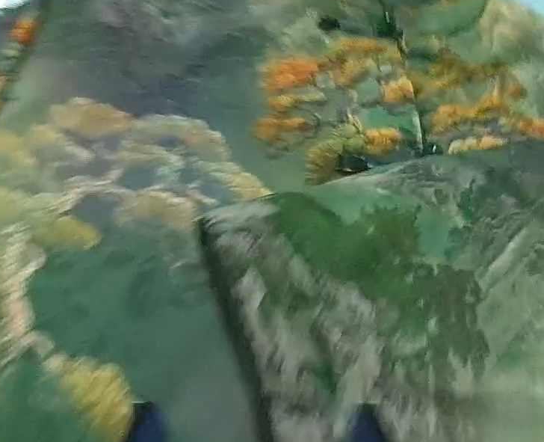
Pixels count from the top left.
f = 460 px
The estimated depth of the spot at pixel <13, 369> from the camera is 12.0 centimeters.
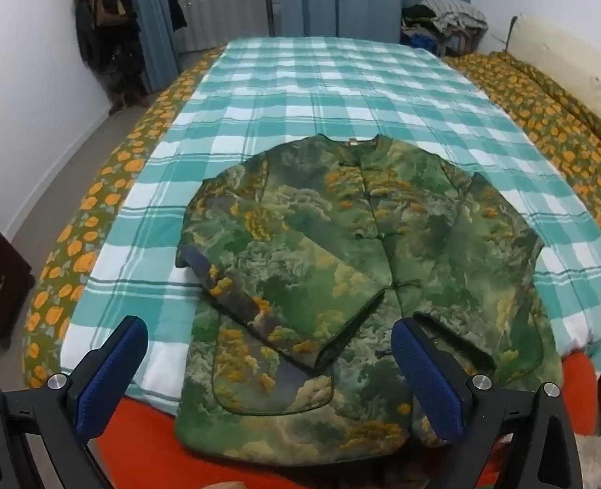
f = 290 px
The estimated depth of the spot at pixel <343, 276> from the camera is 37.5 centimeters.
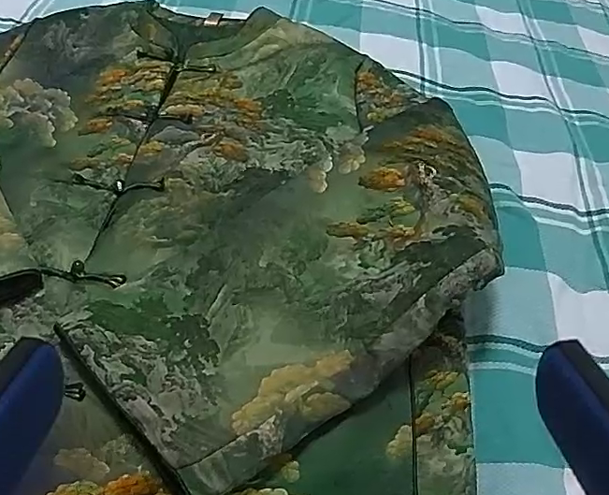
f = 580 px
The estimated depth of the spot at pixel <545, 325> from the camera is 42.9 centimeters.
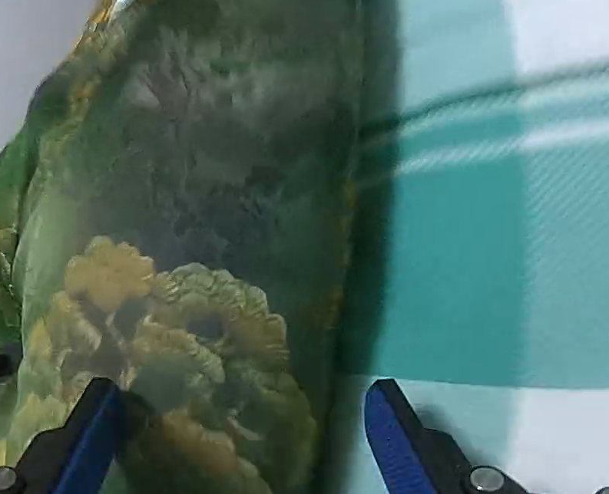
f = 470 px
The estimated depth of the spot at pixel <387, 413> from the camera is 10.6 centimeters.
